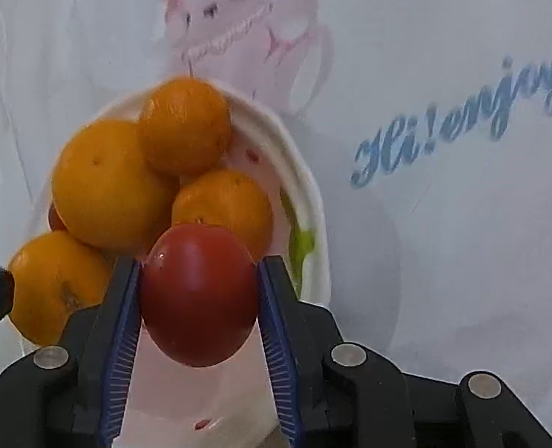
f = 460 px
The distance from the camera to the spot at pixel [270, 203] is 19.5 cm.
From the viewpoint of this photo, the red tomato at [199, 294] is 10.9 cm away.
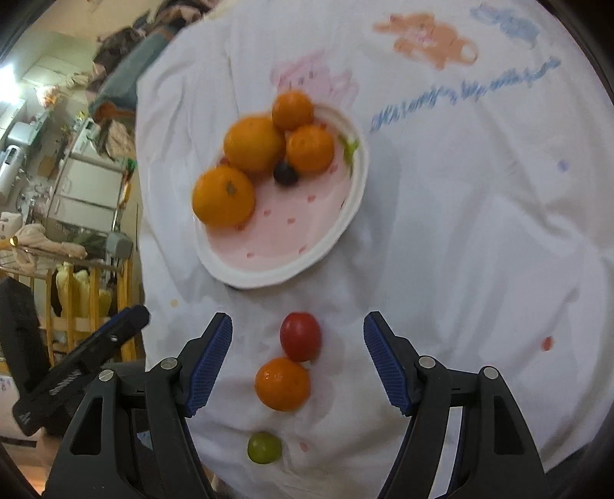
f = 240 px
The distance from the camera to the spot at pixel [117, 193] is 196.8 cm.
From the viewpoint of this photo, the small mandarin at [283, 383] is 15.5 cm away.
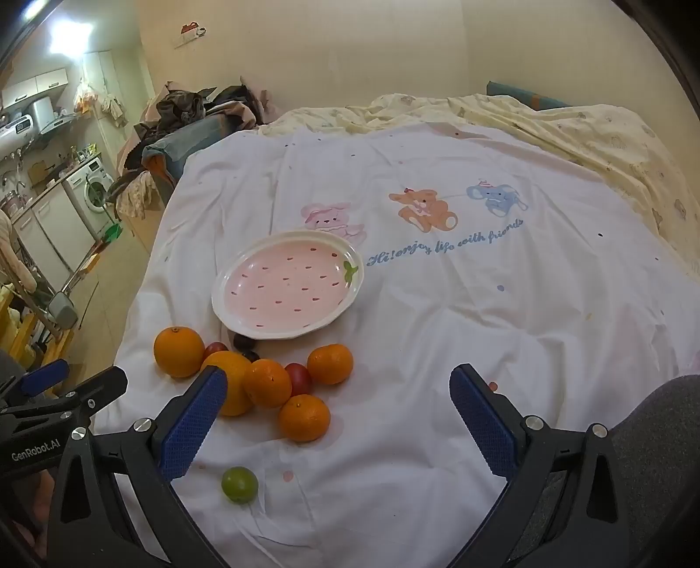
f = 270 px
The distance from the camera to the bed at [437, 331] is 27.0 cm.
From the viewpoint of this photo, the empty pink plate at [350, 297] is 29.9 cm away.
